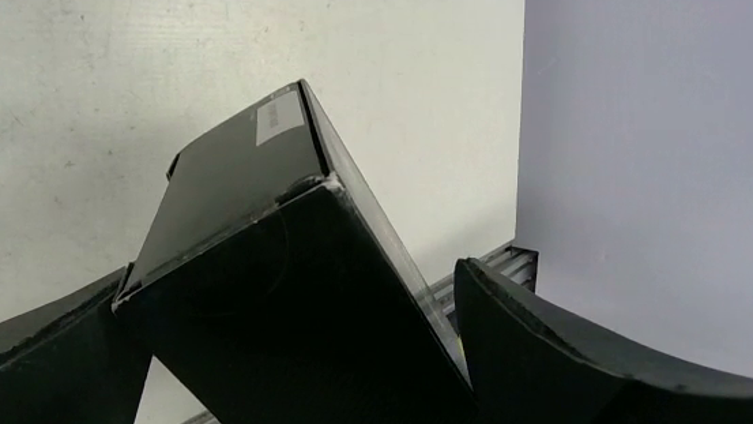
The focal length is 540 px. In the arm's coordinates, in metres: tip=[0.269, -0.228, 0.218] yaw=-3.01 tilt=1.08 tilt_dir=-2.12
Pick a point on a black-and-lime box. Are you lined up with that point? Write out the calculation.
Black-and-lime box: pixel (273, 286)
Going straight down, the gripper lands at: (33, 201)
Gap right in the image ≈ -0.036 m (measured in the arm's xy plane; from this camera angle, the point appears right of the landing spot)
Gap up in the image ≈ 0.007 m (measured in the arm's xy plane; from this camera angle, the point appears below the landing spot)
Image right, in the arm's axes = (cos(yaw), sin(yaw)) = (cos(-3.01), sin(-3.01)) = (-0.991, -0.131)
Image up, in the arm's axes = (-sin(yaw), cos(yaw)) = (0.131, -0.991)
Move = gap right × image right + gap up × image up = -0.036 × (-0.991, -0.131) + 0.007 × (0.131, -0.991) = (0.037, -0.002) m
Target = tip + move = (0.269, -0.228) + (0.037, -0.002) = (0.306, -0.230) m
Length of the move = √(0.037² + (-0.002)²) = 0.037 m
Lined up (within 0.02 m)? 0.037 ≥ 0.02, so no
